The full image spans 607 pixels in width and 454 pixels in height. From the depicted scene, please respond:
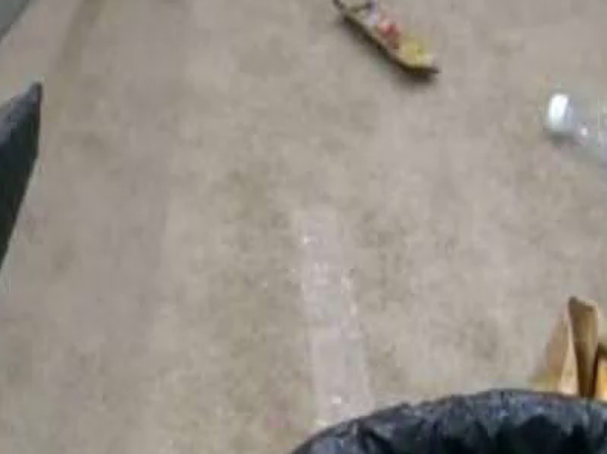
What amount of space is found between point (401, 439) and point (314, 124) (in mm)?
697

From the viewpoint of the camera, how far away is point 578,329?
1.864 ft

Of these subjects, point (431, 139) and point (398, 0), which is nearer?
point (431, 139)

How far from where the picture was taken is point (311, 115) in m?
0.926

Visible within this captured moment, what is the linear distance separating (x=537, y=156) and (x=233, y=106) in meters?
0.370

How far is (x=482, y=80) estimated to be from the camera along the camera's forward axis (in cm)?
97.6

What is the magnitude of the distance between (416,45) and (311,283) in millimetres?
407

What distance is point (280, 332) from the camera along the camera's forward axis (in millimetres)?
674

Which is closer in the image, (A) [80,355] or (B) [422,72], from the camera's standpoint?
(A) [80,355]

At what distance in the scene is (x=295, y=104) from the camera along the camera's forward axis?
0.945 m

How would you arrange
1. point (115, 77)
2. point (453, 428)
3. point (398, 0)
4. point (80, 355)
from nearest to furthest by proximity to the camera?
point (453, 428)
point (80, 355)
point (115, 77)
point (398, 0)

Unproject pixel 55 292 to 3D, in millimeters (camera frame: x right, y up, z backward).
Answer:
(-237, -46, -711)

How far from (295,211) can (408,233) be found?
11.9 centimetres

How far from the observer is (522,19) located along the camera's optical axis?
1094 millimetres

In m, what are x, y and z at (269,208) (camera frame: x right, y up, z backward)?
(-0.036, 0.016, -0.798)

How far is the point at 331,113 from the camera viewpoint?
93.1 centimetres

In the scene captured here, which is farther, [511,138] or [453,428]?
[511,138]

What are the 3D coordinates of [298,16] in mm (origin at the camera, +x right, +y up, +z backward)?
(-7, 243, -1127)

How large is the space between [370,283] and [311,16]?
1.637ft

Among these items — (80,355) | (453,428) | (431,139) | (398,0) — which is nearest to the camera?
(453,428)

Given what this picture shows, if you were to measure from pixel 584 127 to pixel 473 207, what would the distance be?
186 mm

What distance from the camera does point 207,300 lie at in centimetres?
70.2

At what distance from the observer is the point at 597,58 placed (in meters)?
1.005
